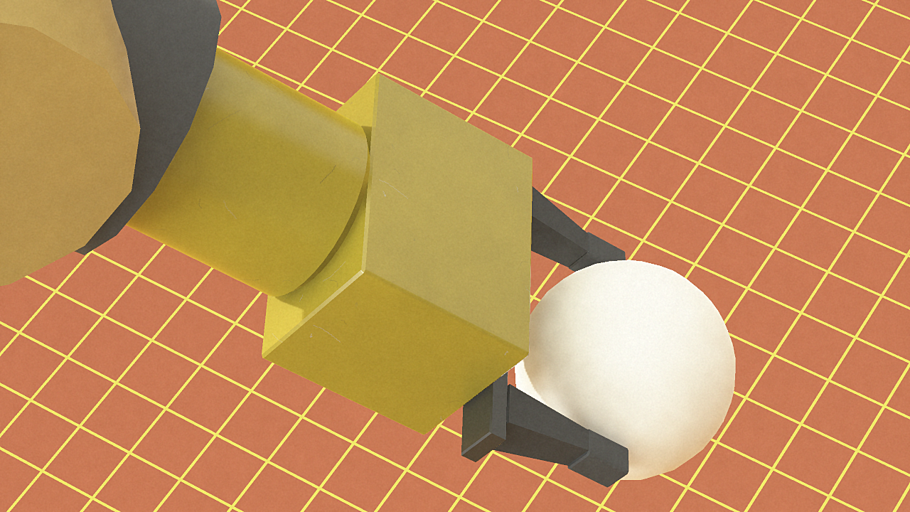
Question: Work out how far the point at 112,130 is from the ball near 633,361. No need to be exact. Don't use digits.
Answer: Eighteen centimetres.

Question: I need to know: is the point at 423,120 nearer the camera than the point at 247,324 is?
Answer: Yes.

Question: Could you check which is nearer to the camera, the point at 876,481 or the ball near 633,361?
Answer: The ball near 633,361.

Question: What is the depth value of the point at 112,130? No need to be exact. Don't use digits.
Answer: Sixty-two centimetres.

Question: Is the point at 864,326 more distant from the camera than 82 centimetres?
Answer: Yes.

Question: Estimate the distance from the camera to the point at 650,223. No need to be exact. Don't use digits.
Answer: One hundred six centimetres.

Question: Report the point-to-point distance between the point at 423,120 and the point at 876,481. No need to be exact. Don't use digits.
Answer: Thirty-four centimetres.

Question: At what distance from the camera does the point at 891,285 appear? No need to be exact. Don't use digits.
Answer: One hundred four centimetres.

